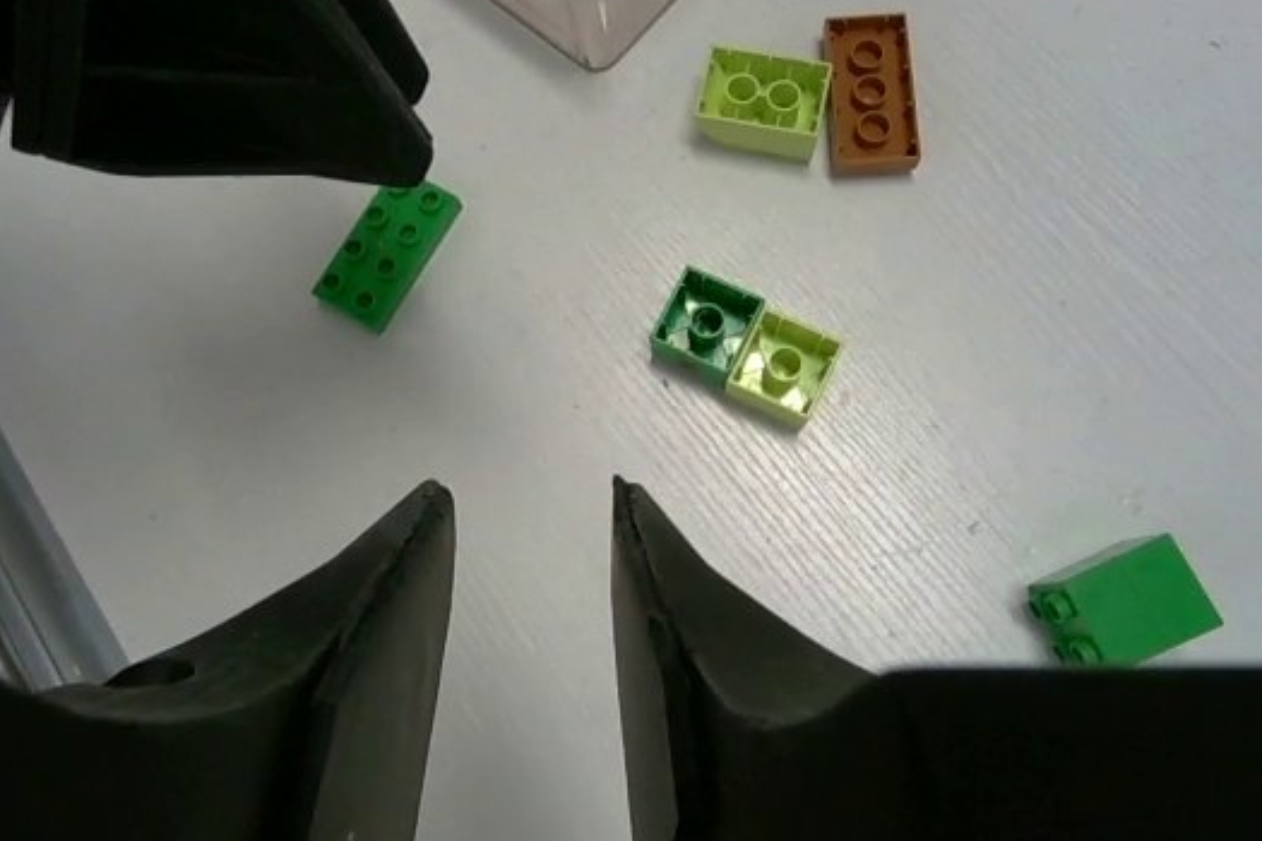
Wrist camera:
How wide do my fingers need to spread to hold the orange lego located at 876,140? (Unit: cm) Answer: Approximately 3.3 cm.
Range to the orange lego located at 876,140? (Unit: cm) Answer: Approximately 36.1 cm.
